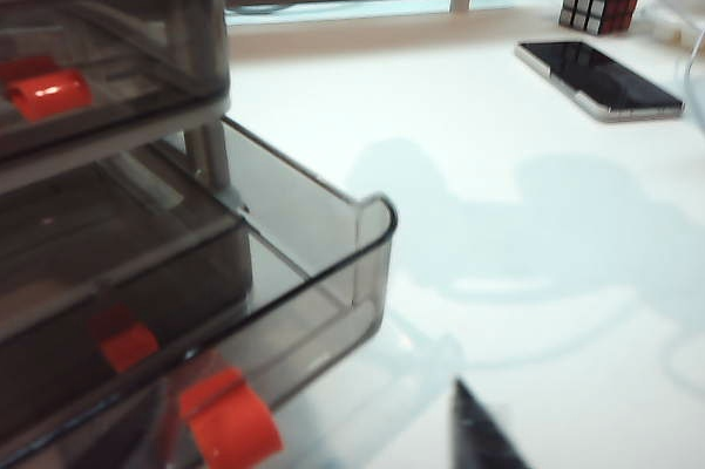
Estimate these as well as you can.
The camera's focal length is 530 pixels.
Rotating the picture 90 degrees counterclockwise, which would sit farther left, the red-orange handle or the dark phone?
the dark phone
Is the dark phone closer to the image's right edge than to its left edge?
yes
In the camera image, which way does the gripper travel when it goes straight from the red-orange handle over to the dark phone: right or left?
right
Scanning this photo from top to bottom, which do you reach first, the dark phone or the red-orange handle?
the dark phone
